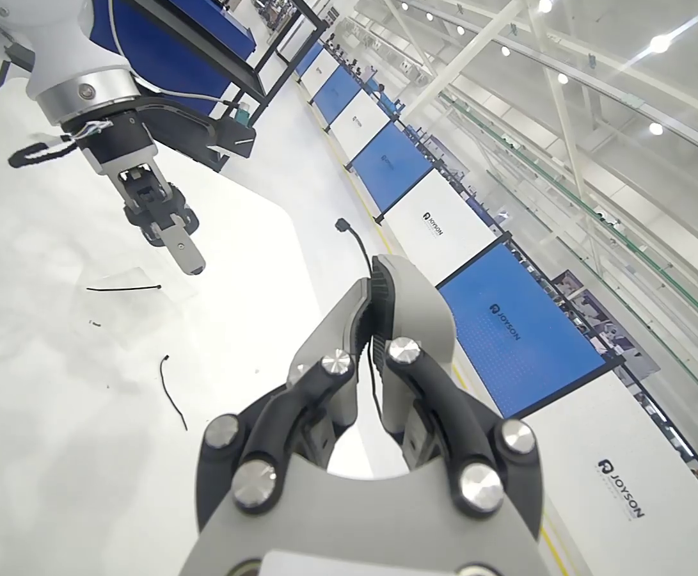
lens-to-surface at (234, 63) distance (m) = 1.14
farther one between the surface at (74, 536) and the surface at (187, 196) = surface at (187, 196)
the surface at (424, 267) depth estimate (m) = 3.72
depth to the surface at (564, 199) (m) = 5.42
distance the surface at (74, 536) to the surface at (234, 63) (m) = 1.44
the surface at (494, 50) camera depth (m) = 5.19
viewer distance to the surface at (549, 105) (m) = 5.07
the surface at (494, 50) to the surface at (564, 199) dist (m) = 3.09
